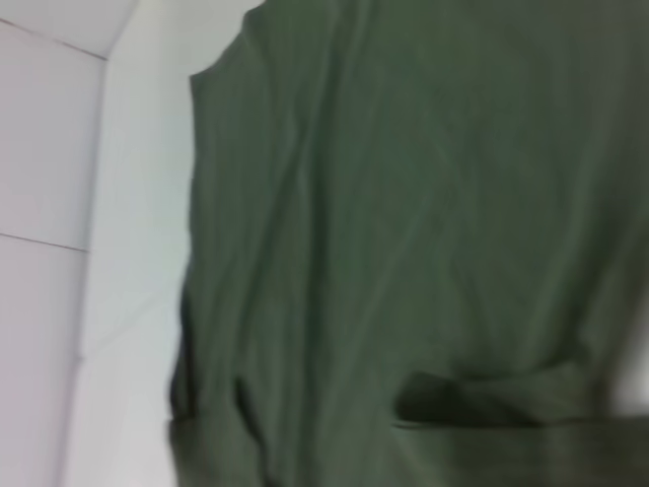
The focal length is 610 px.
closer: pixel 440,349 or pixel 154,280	pixel 440,349
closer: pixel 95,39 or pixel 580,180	pixel 580,180
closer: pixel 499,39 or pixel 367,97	pixel 499,39
